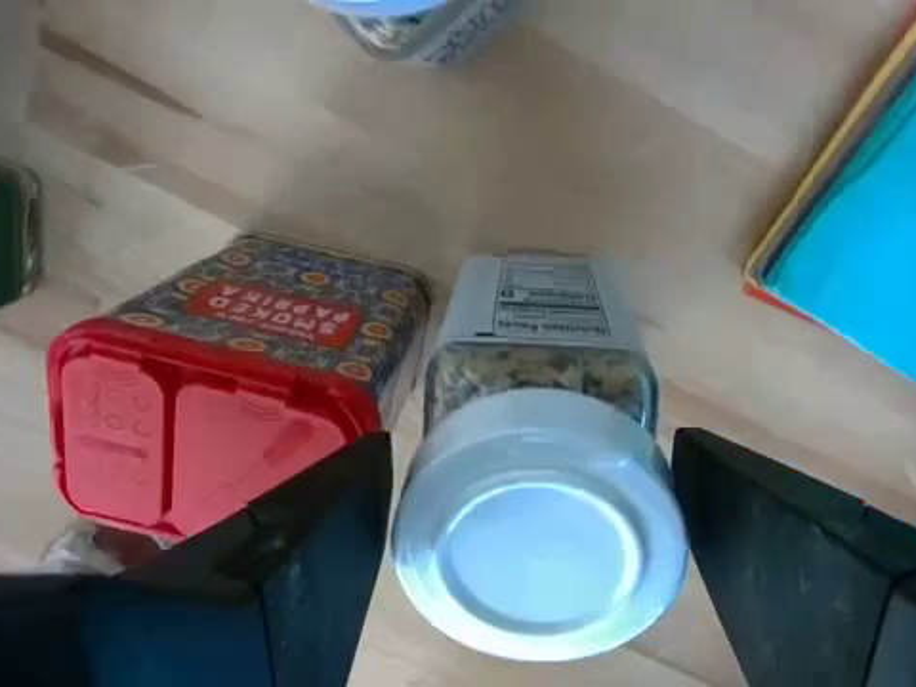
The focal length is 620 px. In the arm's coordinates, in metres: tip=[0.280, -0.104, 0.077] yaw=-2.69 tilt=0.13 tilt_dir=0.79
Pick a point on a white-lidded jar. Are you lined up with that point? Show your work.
White-lidded jar: pixel (535, 499)
Where the gripper would land: (538, 456)
Gap right in the image ≈ 0.000 m
Gap up in the image ≈ 0.008 m, ignoring height (the point only appears below the landing spot because of the viewpoint)
Image right, in the arm's axes = (cos(yaw), sin(yaw)) = (cos(-2.69), sin(-2.69)) = (-0.900, -0.436)
Image up, in the arm's axes = (-sin(yaw), cos(yaw)) = (0.436, -0.900)
Move = gap right × image right + gap up × image up = 0.000 × (-0.900, -0.436) + 0.008 × (0.436, -0.900) = (0.003, -0.007) m
New position = tip + move = (0.280, -0.104) + (0.003, -0.007) = (0.283, -0.111) m
Distance to move = √(0.003² + (-0.007)²) = 0.008 m
Lined up (within 0.02 m)? 0.008 < 0.02, so yes
